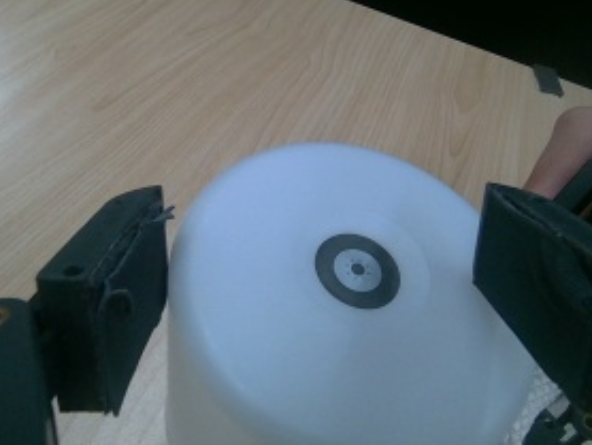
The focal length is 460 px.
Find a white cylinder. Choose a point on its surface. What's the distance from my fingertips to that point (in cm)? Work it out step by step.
Where the fingertips would meet: at (312, 220), depth ~ 11.4 cm
White cylinder: at (343, 343), depth ~ 8.2 cm
Ahead = object depth - fingertip depth = 8.2 - 11.4 = -3.2 cm
Right of the fingertips ~ 0.3 cm
Down from the fingertips ~ 2.0 cm
Straight-line distance = sqrt(ahead**2 + right**2 + down**2) = sqrt((-3.2)**2 + 0.3**2 + 2.0**2) = 3.8 cm
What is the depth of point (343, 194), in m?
0.10
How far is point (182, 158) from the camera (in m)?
0.28
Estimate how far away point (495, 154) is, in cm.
33.5
